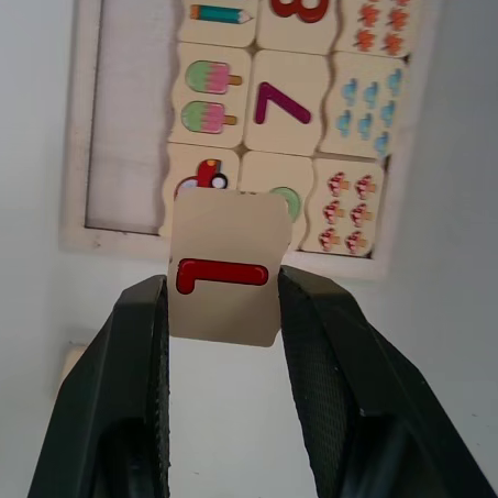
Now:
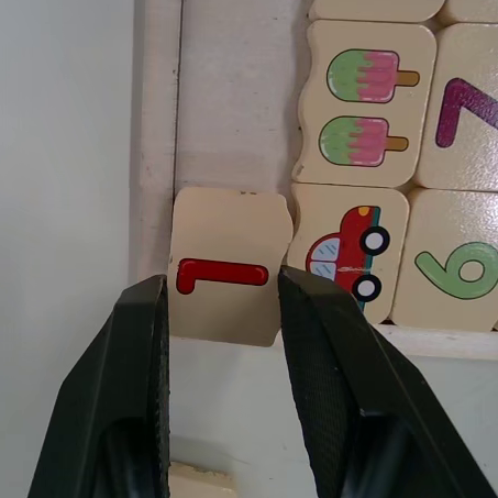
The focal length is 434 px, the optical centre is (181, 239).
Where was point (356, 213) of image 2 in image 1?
[206, 164]
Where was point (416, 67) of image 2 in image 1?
[239, 74]
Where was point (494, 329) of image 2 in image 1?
[299, 248]
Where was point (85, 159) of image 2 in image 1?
[35, 121]
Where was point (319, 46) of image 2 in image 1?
[181, 57]
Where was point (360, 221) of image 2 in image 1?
[208, 169]
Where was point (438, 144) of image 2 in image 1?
[255, 122]
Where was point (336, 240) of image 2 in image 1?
[194, 181]
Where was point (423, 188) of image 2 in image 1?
[248, 150]
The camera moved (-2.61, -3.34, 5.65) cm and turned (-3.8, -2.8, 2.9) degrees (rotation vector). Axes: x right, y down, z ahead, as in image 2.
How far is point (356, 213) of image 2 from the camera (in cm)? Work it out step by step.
In image 1: (206, 164)
Lens distortion: small
Corrected for the turn = (206, 164) rotated by (3.8, 2.8, -2.9) degrees = (223, 132)
Shift in x = 223 - 356 = -133 px
Pixels from centre = 223 - 181 = 42 px
Depth = (focal length · move right - pixels from centre · move ahead) / shift = (434 · (-2.61) - 42 · 5.65) / (-133) = (-1132.74 - 237.3) / (-133) = -1370.04 / (-133) = 10.3 cm
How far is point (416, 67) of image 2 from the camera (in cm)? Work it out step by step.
In image 1: (239, 74)
Lens distortion: small
Corrected for the turn = (239, 74) rotated by (3.8, 2.8, -2.9) degrees = (253, 35)
Shift in x = 253 - 416 = -163 px
Pixels from centre = 253 - 181 = 72 px
Depth = (focal length · move right - pixels from centre · move ahead) / shift = (434 · (-2.61) - 72 · 5.65) / (-163) = (-1132.74 - 406.8) / (-163) = -1539.54 / (-163) = 9.4 cm
